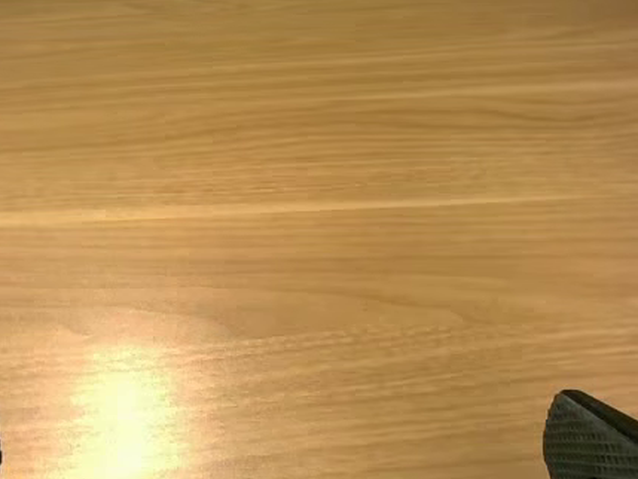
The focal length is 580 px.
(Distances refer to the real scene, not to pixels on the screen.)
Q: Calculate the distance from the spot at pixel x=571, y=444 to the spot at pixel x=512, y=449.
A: Looks like 16 centimetres.
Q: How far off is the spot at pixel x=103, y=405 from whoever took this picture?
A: 22 centimetres from the camera.
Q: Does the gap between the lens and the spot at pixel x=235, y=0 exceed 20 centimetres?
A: Yes.
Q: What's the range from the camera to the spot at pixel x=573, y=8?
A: I'd say 50 centimetres.
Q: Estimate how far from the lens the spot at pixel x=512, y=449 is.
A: Its depth is about 22 centimetres.
